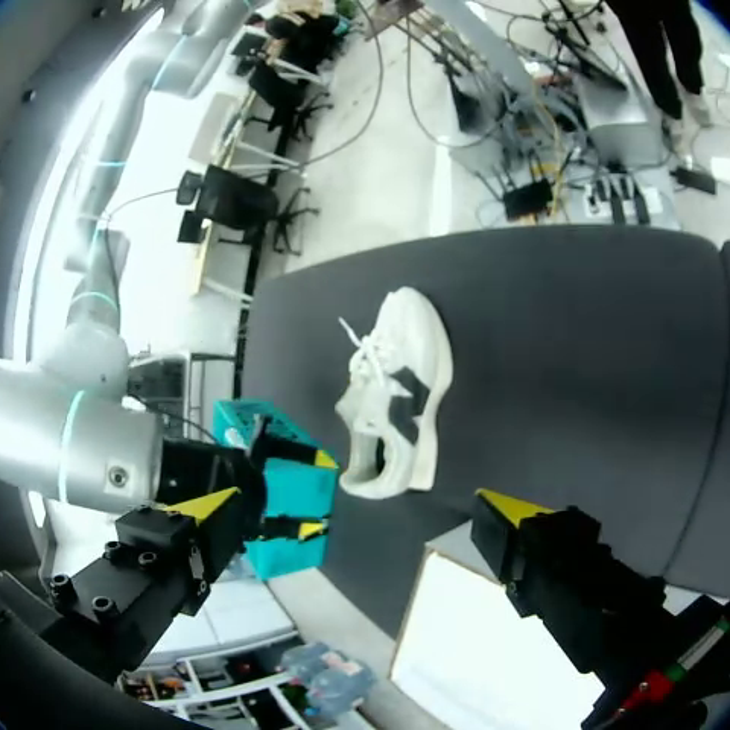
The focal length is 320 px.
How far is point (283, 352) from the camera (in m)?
0.826
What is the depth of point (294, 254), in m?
2.503
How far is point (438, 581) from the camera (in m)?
0.288
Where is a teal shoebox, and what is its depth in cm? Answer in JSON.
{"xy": [300, 487], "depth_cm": 56.2}
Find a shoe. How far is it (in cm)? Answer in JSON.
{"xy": [400, 365], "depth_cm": 39.7}
